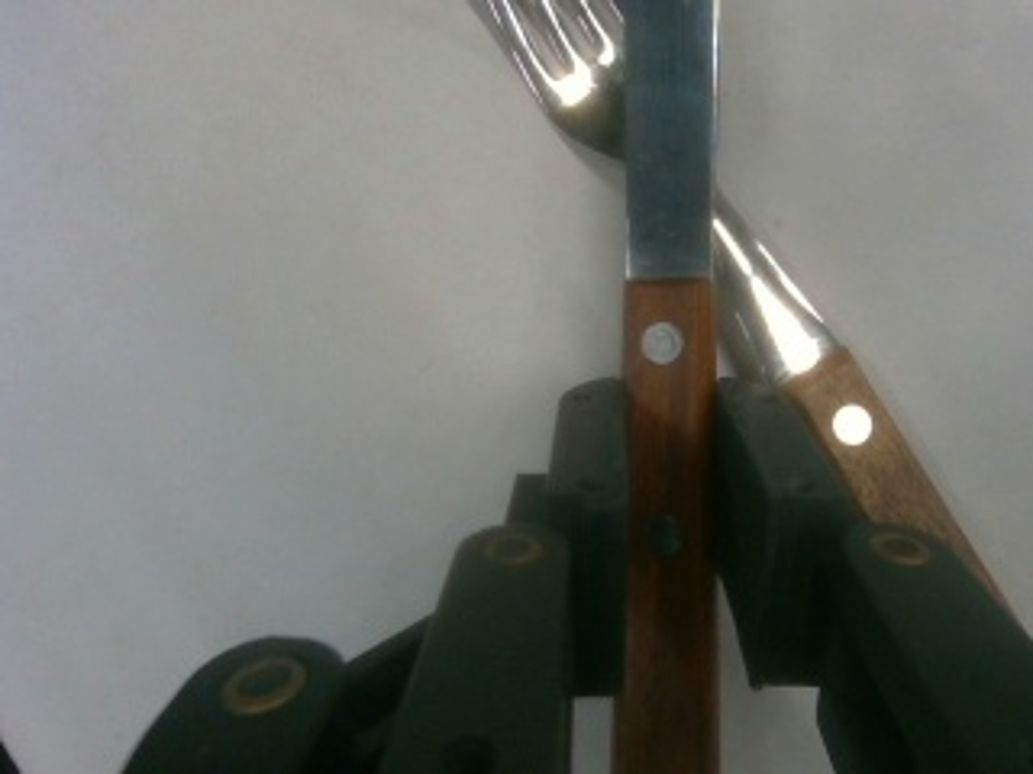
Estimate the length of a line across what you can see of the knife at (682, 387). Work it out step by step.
Real size: about 1.1 cm
Edge pixels: (627, 387), (715, 387)
Apparent size = 715 - 627 = 88 px
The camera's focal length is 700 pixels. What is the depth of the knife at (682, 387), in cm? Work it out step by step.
Depth = focal length * real size / apparent size = 700 * 1.1 / 88 = 8.8 cm
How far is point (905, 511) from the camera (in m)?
0.105
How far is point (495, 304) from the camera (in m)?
0.120
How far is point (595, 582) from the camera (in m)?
0.070
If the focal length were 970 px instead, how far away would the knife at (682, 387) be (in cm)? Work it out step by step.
Depth = focal length * real size / apparent size = 970 * 1.1 / 88 = 12.1 cm
